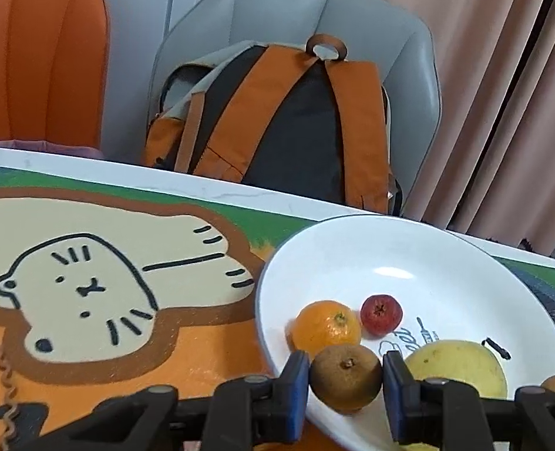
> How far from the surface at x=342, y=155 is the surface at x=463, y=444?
54.3 centimeters.
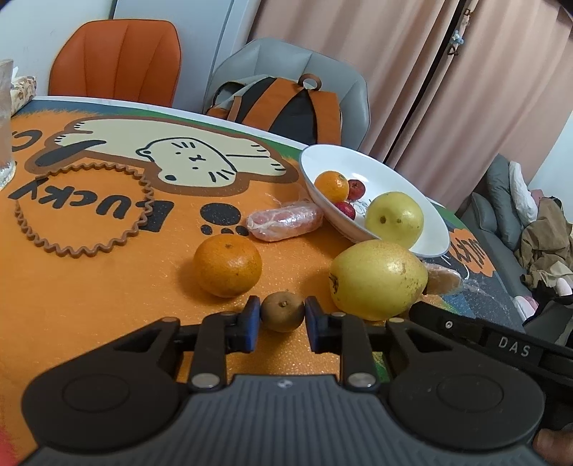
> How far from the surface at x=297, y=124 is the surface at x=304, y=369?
58.3 centimeters.
